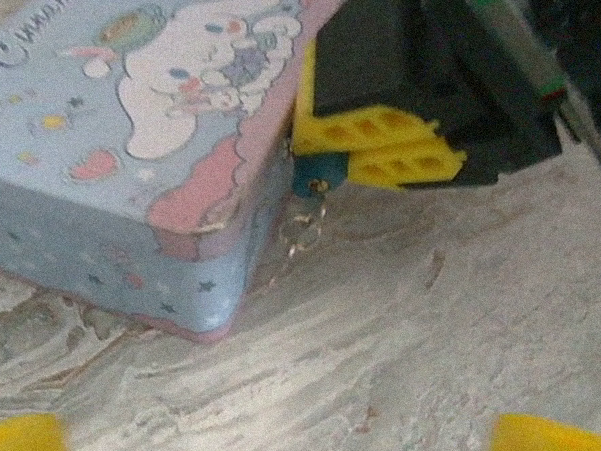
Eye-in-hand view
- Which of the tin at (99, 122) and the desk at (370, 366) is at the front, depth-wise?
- the tin
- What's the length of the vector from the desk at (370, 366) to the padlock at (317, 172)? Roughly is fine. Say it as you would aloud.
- three inches
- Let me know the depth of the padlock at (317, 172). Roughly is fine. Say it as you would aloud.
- eight inches
